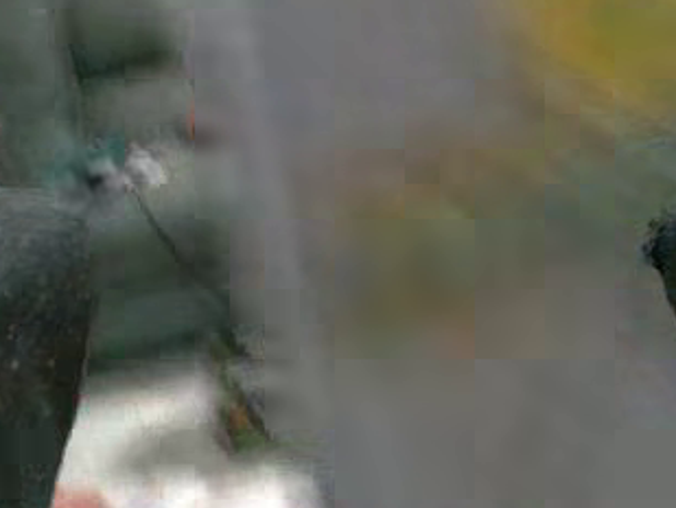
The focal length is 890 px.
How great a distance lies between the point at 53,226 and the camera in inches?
3.45

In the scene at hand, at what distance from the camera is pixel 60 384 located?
8.6 cm

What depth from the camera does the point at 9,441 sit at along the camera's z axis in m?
0.074

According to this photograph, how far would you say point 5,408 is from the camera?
7.3 centimetres
